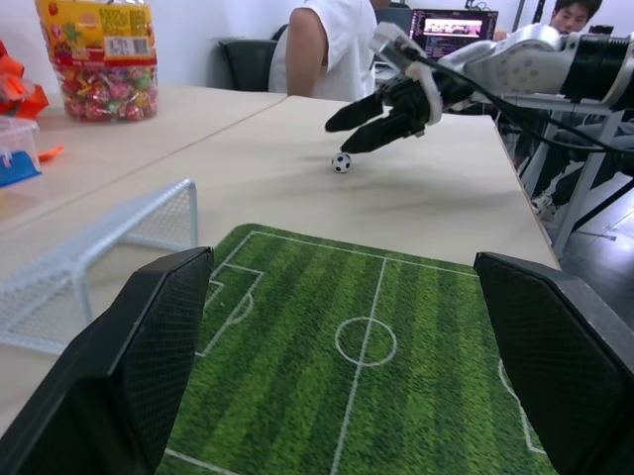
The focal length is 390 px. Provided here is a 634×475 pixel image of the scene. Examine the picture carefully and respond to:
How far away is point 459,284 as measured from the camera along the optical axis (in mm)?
253

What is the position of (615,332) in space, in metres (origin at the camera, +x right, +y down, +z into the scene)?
(0.048, 0.015, 0.062)

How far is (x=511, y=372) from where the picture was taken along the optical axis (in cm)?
8.5

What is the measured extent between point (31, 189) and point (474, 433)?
15.72 inches

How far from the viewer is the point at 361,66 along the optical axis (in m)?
1.240

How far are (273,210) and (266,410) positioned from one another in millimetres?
199

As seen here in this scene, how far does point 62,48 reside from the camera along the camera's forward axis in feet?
1.678

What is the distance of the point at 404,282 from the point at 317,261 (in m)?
0.060

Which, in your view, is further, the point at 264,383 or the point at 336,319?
the point at 336,319

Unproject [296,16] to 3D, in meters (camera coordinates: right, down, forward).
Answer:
(-0.053, -0.606, 1.054)

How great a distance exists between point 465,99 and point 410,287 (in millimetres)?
247

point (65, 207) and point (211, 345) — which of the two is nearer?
point (211, 345)

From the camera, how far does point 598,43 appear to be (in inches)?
13.57

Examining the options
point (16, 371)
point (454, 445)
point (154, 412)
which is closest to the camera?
point (154, 412)

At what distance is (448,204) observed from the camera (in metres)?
0.370

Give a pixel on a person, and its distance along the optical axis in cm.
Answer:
(327, 45), 110.4 cm

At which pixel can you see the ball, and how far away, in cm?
[342, 162], 42.5 cm

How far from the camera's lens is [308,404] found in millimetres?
169

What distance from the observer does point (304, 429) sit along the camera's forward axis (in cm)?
15.8
